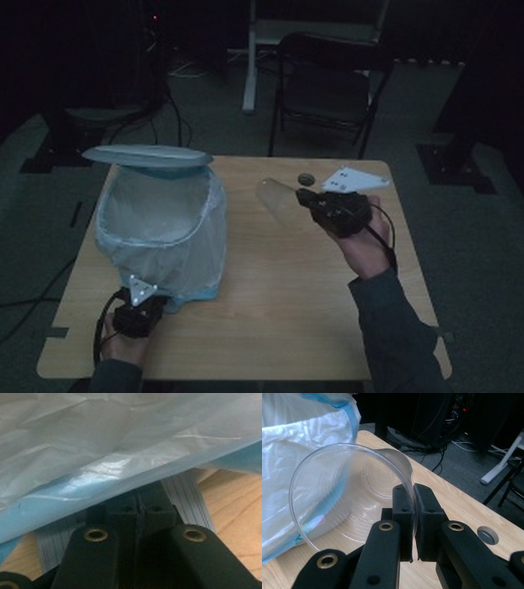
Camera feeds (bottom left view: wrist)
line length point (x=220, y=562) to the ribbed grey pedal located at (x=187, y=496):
4.2 centimeters
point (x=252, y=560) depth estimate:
12.4 centimeters
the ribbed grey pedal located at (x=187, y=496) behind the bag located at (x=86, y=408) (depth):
5.0 centimeters
